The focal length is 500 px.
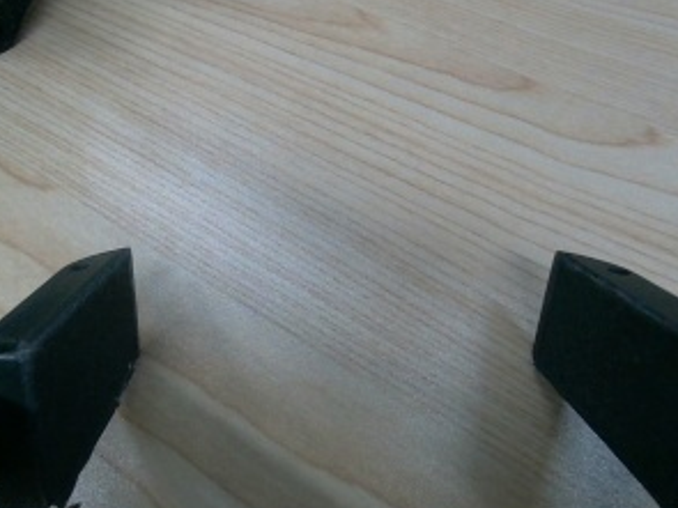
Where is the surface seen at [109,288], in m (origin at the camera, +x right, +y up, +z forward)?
(-0.036, -0.005, 0.075)

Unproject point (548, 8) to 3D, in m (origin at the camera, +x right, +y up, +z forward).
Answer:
(0.062, 0.074, 0.158)

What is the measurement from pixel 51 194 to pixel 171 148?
31mm

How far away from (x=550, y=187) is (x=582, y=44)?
0.054 metres

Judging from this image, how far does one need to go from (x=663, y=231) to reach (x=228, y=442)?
10.8 cm

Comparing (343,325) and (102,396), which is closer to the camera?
(102,396)

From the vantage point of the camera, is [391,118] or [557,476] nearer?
[557,476]

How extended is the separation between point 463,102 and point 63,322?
4.45 inches

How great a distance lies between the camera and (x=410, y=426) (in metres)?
0.097

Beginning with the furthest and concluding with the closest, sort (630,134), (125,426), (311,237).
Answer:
1. (630,134)
2. (311,237)
3. (125,426)

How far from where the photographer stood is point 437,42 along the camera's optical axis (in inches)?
5.79

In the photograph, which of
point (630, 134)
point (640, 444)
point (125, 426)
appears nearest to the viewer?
point (640, 444)

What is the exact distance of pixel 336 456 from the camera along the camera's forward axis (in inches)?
3.66

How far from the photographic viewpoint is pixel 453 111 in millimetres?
135

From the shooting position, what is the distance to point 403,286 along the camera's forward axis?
0.110m

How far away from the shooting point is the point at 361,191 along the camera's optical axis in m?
0.121

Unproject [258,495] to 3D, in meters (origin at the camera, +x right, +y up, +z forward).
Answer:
(-0.015, -0.044, 0.089)

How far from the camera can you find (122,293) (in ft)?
0.262

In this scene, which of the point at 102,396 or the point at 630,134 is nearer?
the point at 102,396

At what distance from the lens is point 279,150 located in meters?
0.124

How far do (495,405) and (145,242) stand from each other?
3.19 inches

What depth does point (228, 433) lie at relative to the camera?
9.3 cm

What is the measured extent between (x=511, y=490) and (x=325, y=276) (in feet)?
0.176
